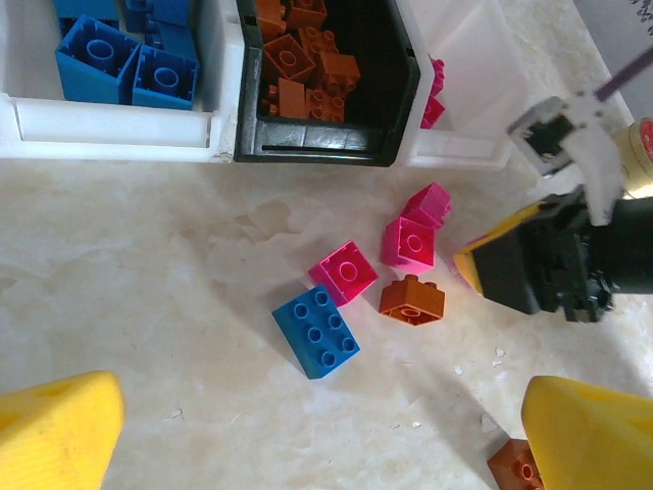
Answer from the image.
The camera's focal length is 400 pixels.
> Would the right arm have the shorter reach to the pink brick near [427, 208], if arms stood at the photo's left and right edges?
yes
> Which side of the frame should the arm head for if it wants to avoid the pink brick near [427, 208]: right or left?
left
